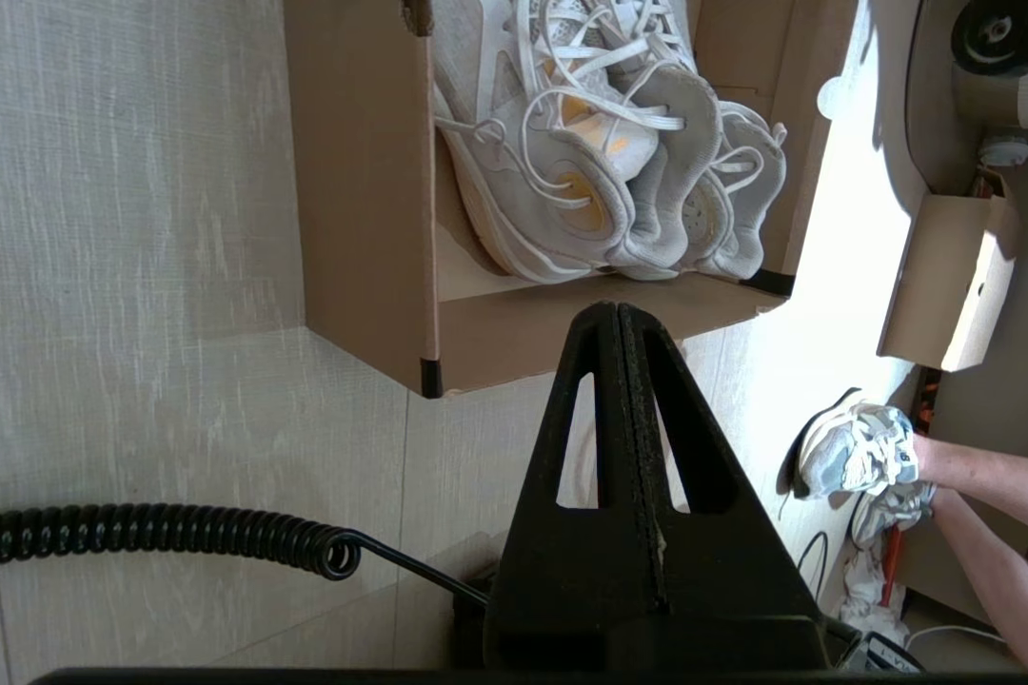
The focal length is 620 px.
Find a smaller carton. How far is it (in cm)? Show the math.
Pixel: (953, 277)
Edge pixels: (929, 367), (976, 198)
Span in the image = sqrt((976 - 929)**2 + (367 - 198)**2) = 175 px
Real span ~ 26.3 cm
Distance from the camera = focal length * real span / span in the image = 620 * 26.3 / 175 = 93.2 cm
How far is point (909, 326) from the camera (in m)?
0.989
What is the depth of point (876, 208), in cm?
81.4
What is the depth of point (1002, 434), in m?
1.147
